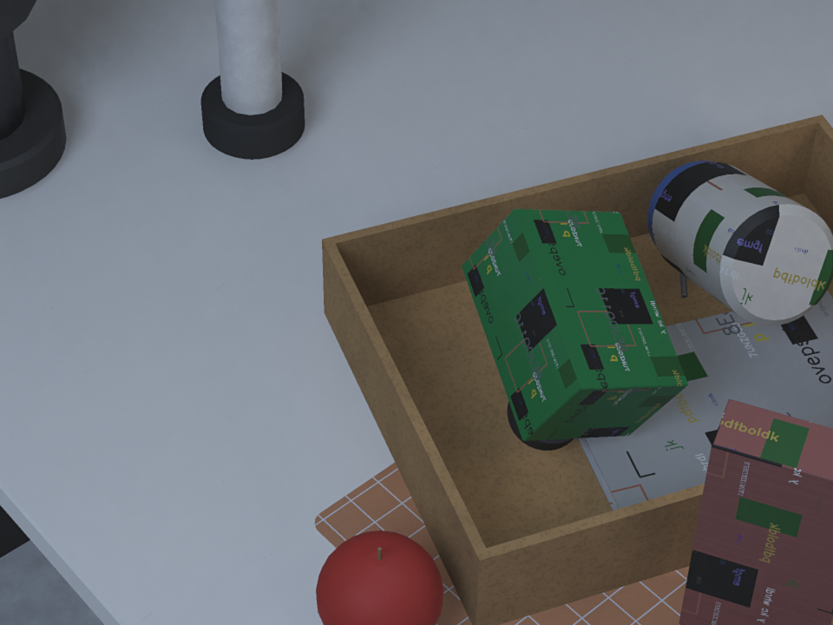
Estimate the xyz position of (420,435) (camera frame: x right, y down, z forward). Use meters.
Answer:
(0.003, 0.079, 1.277)

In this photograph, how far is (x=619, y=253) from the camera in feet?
4.371

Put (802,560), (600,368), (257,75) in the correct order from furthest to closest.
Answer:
(257,75) > (600,368) > (802,560)

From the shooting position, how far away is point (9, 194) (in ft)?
5.038

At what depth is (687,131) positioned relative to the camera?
5.266ft

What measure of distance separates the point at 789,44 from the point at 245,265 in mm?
521

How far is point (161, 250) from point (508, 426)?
1.022 ft

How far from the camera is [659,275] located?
1483 mm

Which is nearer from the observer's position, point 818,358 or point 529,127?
point 818,358

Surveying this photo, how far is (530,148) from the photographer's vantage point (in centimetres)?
158.9

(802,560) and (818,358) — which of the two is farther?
(818,358)

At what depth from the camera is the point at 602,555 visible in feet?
4.113

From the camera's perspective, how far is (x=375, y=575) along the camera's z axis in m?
1.203

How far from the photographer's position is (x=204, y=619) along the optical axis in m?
1.268

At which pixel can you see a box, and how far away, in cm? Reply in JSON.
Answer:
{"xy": [573, 325], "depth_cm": 127.4}

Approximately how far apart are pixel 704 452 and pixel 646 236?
0.227 metres

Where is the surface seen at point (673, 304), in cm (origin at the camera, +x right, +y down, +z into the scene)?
(19.0, -0.6, 146.3)

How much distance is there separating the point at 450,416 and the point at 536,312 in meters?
0.134
